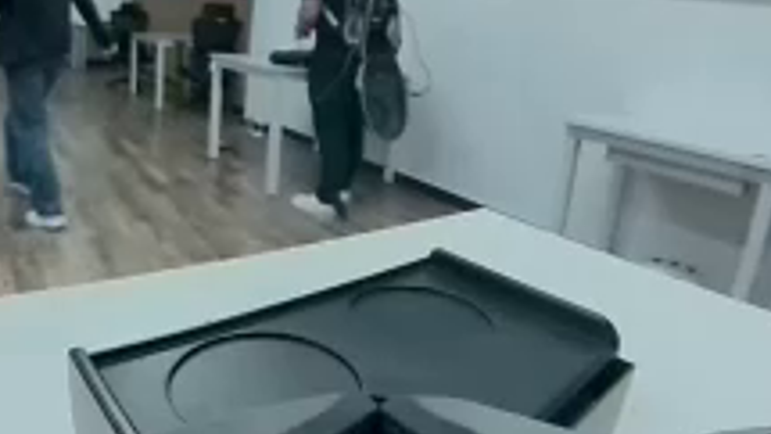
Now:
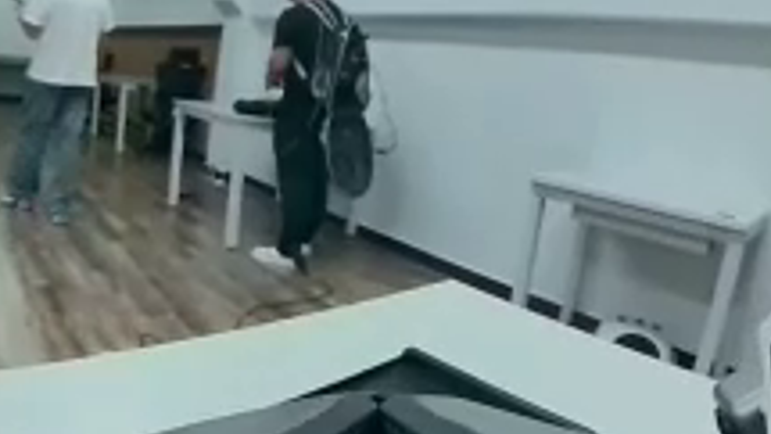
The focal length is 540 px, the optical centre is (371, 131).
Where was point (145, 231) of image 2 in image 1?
[188, 182]
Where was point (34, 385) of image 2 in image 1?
[94, 301]
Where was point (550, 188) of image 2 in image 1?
[585, 130]
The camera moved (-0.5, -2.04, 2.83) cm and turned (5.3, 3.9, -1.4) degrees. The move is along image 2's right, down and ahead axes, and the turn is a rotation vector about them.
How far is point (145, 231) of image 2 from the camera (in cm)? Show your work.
In image 1: (188, 182)
Lens distortion: too large to triangulate
Depth ≈ 298.5 cm
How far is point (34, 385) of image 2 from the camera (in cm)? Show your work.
In image 1: (94, 301)
Lens distortion: too large to triangulate
Depth ≈ 33.9 cm
